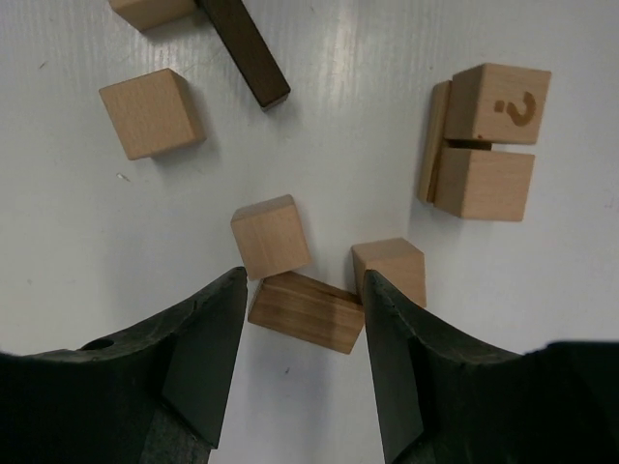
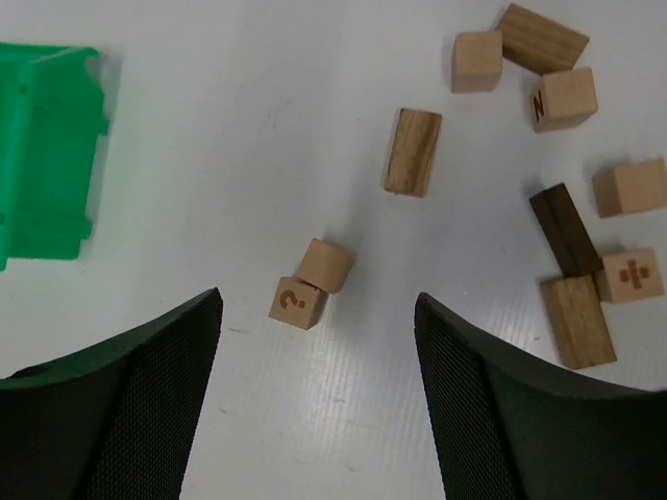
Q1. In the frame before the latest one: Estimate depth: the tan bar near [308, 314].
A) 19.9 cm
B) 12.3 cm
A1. A

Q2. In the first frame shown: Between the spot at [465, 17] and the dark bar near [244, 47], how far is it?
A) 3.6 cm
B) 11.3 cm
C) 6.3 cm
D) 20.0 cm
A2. B

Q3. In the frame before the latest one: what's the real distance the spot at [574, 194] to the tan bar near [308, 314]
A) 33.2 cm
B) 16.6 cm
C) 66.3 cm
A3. B

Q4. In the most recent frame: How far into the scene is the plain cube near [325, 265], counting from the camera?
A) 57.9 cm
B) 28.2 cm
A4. B

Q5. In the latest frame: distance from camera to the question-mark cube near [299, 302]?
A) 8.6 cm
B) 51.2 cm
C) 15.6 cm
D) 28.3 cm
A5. D

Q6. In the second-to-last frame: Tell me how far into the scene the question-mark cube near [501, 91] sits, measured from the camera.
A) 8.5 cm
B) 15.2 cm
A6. B

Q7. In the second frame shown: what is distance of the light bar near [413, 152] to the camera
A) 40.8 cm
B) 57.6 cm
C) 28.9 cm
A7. C

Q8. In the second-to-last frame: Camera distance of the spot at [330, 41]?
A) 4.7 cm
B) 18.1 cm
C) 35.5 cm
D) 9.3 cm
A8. B

